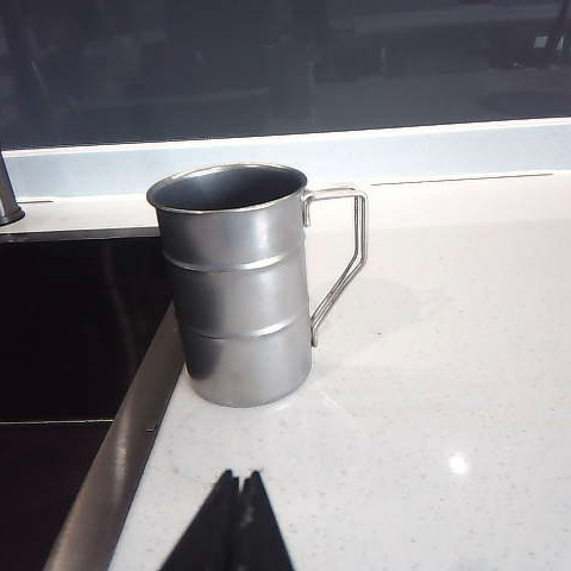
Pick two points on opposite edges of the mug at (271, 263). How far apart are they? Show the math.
Actual span ~ 11.8 cm
Endpoints: (248, 164), (300, 383)
Span in pixels = sqrt((300 - 248)**2 + (383 - 164)**2) = 225 px
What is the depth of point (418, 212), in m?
0.504
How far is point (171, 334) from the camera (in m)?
0.331
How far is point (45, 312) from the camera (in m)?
0.491
